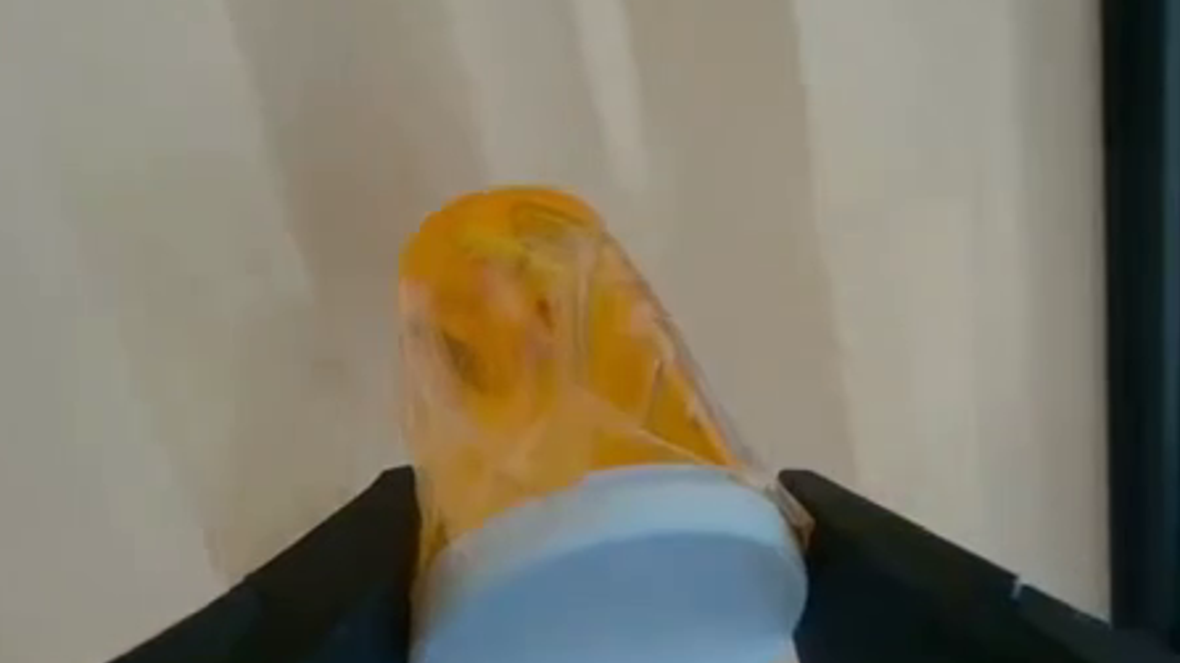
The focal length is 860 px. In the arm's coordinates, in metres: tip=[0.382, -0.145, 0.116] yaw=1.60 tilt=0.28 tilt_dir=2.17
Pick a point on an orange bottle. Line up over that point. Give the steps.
Orange bottle: pixel (566, 437)
Spot straight below the gripper: (608, 509)
Error right in the picture: about -0.011 m
Error up in the picture: about 0.015 m
Picture right, in the arm's axes = (cos(yaw), sin(yaw)) = (cos(1.60), sin(1.60)) = (-0.029, 1.000)
Picture up, in the arm's axes = (-sin(yaw), cos(yaw)) = (-1.000, -0.029)
Move = error right * picture right + error up * picture up = -0.011 * (-0.029, 1.000) + 0.015 * (-1.000, -0.029) = (-0.015, -0.011) m
Goal = tip + move = (0.382, -0.145) + (-0.015, -0.011) = (0.367, -0.156) m
Length of the move = sqrt((-0.015)^2 + (-0.011)^2) = 0.019 m
Already lined up (within 0.02 m)? 0.019 < 0.02, so yes
